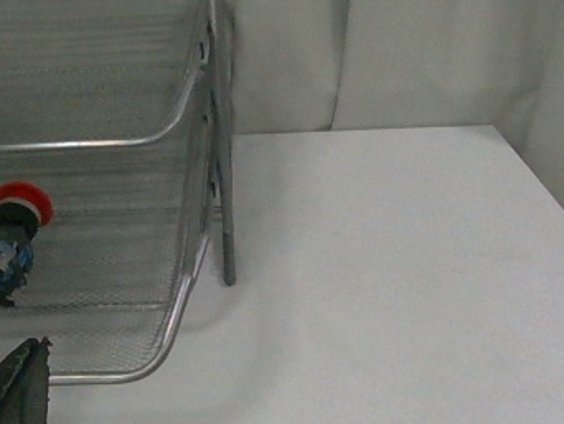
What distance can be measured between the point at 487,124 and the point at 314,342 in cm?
40.7

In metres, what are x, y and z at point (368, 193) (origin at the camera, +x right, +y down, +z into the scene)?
(0.082, -0.018, 0.640)

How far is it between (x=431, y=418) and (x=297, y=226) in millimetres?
222

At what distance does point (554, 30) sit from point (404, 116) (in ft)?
0.572

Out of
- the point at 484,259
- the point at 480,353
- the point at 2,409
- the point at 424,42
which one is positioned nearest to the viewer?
the point at 2,409

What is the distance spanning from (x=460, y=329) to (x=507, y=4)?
37.1 cm

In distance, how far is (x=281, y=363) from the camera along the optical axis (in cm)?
45.3

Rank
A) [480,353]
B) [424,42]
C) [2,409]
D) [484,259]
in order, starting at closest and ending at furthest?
[2,409] < [480,353] < [484,259] < [424,42]

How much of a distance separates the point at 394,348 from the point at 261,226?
0.175 metres

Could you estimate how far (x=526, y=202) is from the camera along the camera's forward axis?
0.633 meters

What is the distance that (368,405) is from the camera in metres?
0.425

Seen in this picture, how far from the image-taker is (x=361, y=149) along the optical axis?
71.1 cm

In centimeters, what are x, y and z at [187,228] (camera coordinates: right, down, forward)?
(-5.9, 1.0, 40.6)

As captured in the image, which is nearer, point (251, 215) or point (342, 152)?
point (251, 215)

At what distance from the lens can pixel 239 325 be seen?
0.483 meters

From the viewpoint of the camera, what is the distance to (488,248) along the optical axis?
57.2 centimetres

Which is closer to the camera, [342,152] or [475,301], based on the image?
[475,301]

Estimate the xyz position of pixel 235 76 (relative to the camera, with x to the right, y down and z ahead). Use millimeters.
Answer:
(-51, -146, 705)

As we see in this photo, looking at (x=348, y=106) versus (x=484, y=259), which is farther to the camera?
(x=348, y=106)

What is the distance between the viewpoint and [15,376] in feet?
0.284

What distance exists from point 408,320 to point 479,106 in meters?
0.349

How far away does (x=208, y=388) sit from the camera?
17.02 inches

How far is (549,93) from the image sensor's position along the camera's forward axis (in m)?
0.709
